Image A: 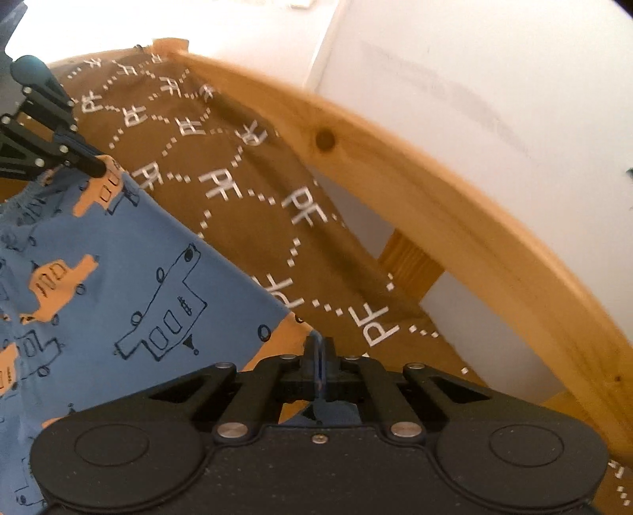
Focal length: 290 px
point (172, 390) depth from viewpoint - 7 cm.
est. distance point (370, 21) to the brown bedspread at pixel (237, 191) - 26 cm.
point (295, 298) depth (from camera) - 19 cm.
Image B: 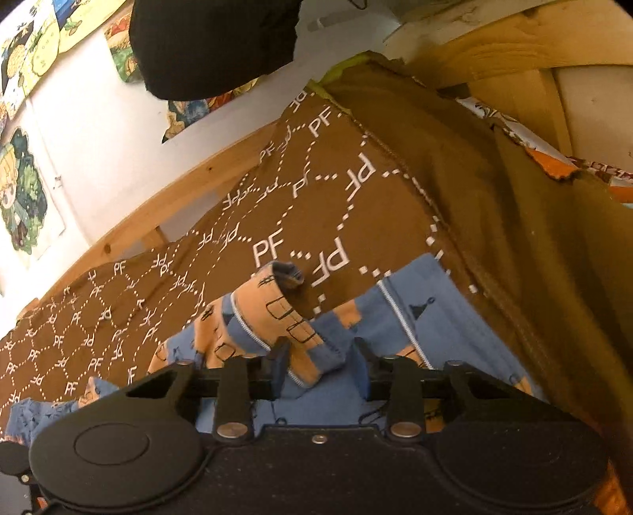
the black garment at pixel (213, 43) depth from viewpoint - 22 cm.
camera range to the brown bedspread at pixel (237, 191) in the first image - 22 cm.
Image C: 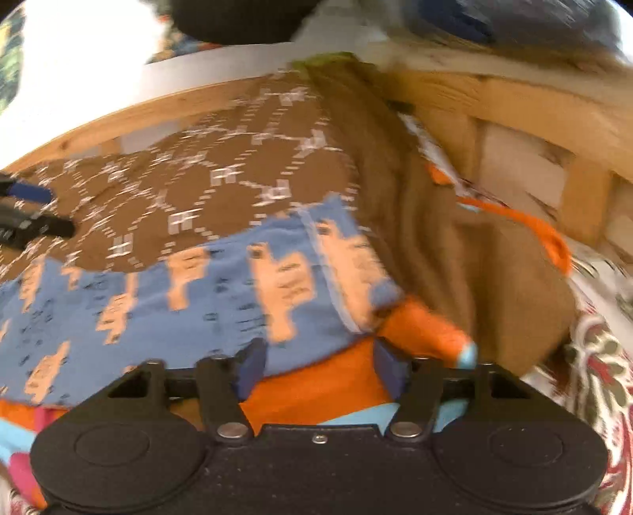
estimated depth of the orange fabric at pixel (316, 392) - 15 cm.
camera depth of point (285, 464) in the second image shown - 5 cm.
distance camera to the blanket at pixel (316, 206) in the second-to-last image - 24 cm.
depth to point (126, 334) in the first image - 15 cm.
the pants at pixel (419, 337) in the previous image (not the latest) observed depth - 13 cm.
